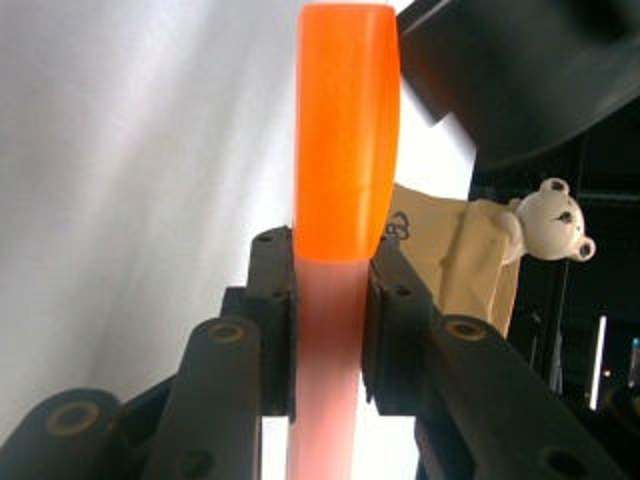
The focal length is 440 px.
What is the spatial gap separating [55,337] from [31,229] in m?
0.03

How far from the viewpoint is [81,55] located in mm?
95

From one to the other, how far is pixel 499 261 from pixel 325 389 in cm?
11.9

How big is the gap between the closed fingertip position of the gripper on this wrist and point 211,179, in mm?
49

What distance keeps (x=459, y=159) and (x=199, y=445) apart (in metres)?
0.43

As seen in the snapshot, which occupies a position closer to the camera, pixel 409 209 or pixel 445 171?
pixel 409 209

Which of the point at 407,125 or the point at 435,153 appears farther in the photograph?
the point at 435,153

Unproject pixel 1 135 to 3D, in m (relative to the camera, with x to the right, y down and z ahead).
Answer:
(-0.065, -0.021, 0.082)

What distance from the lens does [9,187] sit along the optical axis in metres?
0.09

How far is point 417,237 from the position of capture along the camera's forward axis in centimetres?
19.1

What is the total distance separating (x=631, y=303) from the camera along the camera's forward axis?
1480 millimetres

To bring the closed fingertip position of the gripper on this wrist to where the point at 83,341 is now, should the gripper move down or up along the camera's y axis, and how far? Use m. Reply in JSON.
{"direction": "down", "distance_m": 0.019}

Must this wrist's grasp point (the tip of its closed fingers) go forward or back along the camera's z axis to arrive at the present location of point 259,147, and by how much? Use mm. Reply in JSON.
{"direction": "forward", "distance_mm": 45}

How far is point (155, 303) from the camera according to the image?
4.87 inches

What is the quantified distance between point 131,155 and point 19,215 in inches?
1.27

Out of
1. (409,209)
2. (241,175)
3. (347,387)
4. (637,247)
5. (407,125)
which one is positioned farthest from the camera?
(637,247)

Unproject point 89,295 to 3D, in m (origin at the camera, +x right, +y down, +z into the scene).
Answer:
(-0.058, 0.014, 0.104)

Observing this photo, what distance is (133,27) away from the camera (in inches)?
4.17

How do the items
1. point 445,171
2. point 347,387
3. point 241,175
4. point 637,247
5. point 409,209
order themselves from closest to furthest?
1. point 347,387
2. point 241,175
3. point 409,209
4. point 445,171
5. point 637,247

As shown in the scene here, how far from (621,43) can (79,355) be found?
0.12m

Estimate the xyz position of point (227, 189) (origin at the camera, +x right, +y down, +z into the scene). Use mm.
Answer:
(-32, -17, 145)

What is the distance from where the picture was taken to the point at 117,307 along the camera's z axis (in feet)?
0.37

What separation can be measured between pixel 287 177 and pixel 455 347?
123 mm

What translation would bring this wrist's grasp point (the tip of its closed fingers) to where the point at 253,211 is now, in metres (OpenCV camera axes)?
(-0.023, -0.017, 0.047)

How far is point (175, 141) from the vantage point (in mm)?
123

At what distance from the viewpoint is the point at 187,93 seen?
0.12m

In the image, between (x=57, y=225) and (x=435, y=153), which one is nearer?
(x=57, y=225)
